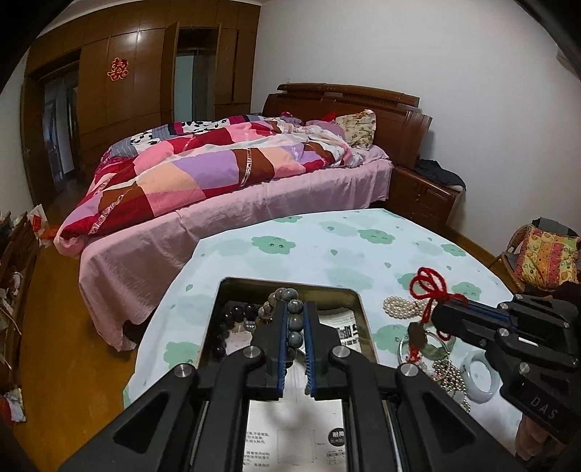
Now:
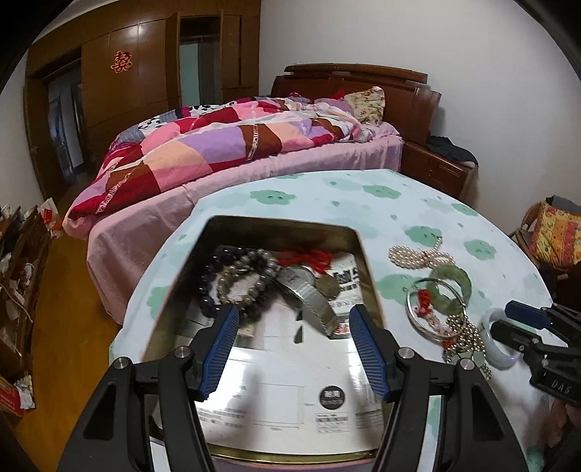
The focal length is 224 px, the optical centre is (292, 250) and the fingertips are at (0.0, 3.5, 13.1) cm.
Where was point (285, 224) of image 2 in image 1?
[293, 285]
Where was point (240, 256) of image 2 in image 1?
[249, 313]
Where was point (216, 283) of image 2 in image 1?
[230, 340]
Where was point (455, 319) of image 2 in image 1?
[440, 364]
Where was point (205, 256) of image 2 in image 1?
[217, 316]
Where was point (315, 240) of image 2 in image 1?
[318, 297]
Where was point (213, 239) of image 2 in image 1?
[223, 297]
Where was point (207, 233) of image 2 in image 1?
[219, 294]
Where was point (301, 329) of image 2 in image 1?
[309, 382]
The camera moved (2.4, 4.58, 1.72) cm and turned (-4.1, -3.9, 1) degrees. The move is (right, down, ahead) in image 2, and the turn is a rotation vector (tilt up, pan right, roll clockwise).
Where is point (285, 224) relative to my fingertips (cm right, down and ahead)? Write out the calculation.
Same point in image 1: (293, 285)
Lens distortion: small
With the camera's turn undone = (293, 285) rotated by (4.1, 3.9, -1) degrees = (309, 269)
Disparity in y = 269 - 224 = 45 px
Pixels from centre = 269 - 250 = 19 px
Depth = (focal length × move down - pixels from centre × move ahead) / disparity = (224 × 4.58 - 19 × 1.72) / 45 = (1025.92 - 32.68) / 45 = 993.24 / 45 = 22.1 cm
Right of the camera = (x - centre x) × depth / focal length = (285 - 292) × 22.1 / 224 = -0.7 cm
Down from the camera = (y - centre y) × depth / focal length = (224 - 250) × 22.1 / 224 = -2.6 cm
From the fingertips = (right, down, depth) - fingertips = (-0.7, -2.6, 22.1) - (0.0, 3.5, 13.1) = (-0.7, -6.1, 9.0) cm
Between the fingers? no
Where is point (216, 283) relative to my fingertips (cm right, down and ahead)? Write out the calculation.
Same point in image 1: (230, 340)
Lens distortion: too large to triangulate
Estimated depth ≈ 20.0 cm
Right of the camera ≈ -7.2 cm
Down from the camera ≈ 3.1 cm
From the fingertips = (right, down, depth) - fingertips = (-7.2, 3.1, 20.0) - (0.0, 3.5, 13.1) = (-7.2, -0.4, 6.9) cm
Between the fingers? no
